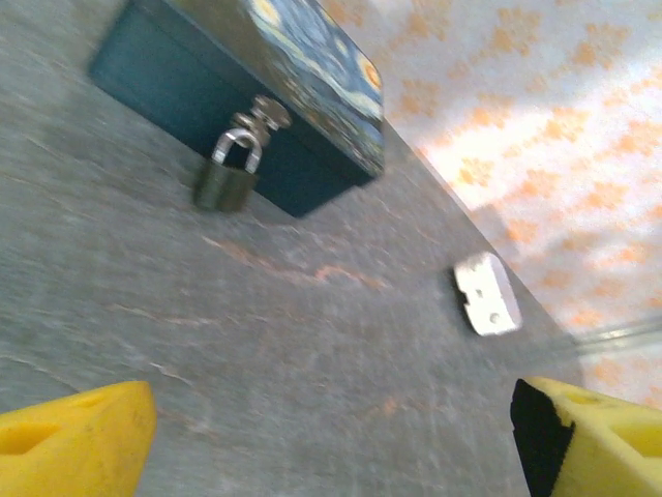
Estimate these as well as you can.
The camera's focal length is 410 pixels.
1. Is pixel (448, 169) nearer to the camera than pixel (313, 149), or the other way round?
pixel (313, 149)
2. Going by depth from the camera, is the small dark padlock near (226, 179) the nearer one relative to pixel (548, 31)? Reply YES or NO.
YES
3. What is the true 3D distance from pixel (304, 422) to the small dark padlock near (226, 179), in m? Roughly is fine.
0.15
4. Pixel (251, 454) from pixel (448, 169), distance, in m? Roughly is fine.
0.48
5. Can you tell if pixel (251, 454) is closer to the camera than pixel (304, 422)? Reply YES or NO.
YES
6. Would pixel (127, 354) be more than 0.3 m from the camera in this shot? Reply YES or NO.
NO
